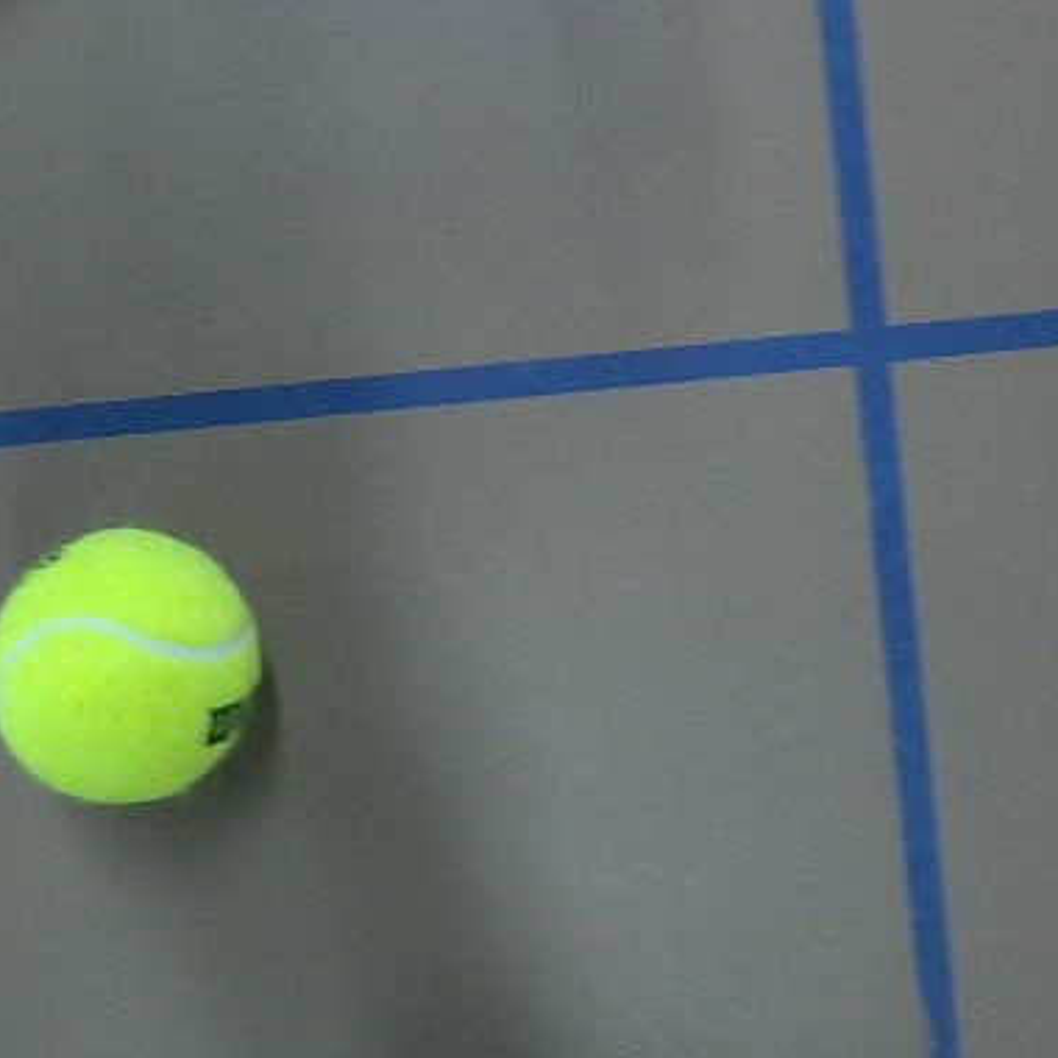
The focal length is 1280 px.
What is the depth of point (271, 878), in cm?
36.7
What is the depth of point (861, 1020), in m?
0.361
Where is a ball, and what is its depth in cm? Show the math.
Pixel: (121, 655)
Endpoints: (15, 753), (232, 579)
Size in pixels = sqrt((232 - 15)^2 + (753 - 579)^2) = 278 px
Physical size: about 6.6 cm
Distance from the camera = focal length * physical size / size in pixels = 1280 * 6.6 / 278 = 30.4 cm
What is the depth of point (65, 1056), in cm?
37.0
